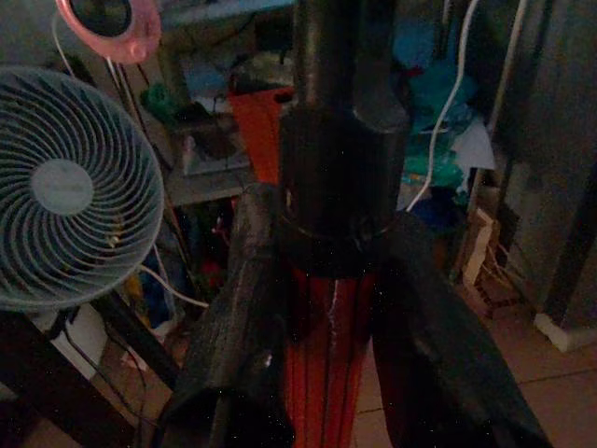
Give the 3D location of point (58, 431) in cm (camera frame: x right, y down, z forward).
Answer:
(-60.8, 52.2, 94.5)

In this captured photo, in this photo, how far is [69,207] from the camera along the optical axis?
41.3cm

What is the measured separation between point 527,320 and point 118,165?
105.3 centimetres

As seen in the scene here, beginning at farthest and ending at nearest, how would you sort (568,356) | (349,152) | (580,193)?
1. (568,356)
2. (580,193)
3. (349,152)

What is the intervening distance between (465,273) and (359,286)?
1143mm

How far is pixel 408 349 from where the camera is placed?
62 millimetres

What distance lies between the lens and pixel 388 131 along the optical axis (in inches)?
2.28

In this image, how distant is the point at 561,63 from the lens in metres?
0.727

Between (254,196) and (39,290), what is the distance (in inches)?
15.18

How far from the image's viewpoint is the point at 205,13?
25.87 inches

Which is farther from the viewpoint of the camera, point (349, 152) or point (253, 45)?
point (253, 45)

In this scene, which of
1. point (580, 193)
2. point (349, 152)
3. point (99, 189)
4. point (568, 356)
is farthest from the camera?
point (568, 356)

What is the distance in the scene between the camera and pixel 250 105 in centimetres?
72.5

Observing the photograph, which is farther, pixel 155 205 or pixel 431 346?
pixel 155 205

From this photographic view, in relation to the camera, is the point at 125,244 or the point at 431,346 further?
the point at 125,244

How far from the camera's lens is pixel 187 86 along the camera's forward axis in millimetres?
1037

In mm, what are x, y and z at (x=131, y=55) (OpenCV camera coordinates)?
(-284, -281, 633)

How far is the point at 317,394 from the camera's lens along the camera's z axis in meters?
0.096

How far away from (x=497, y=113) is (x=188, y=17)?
0.718 meters

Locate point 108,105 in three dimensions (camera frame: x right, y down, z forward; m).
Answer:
(-0.223, -0.136, 0.438)

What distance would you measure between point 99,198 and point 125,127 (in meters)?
0.090

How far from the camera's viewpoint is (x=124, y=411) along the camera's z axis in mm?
1006
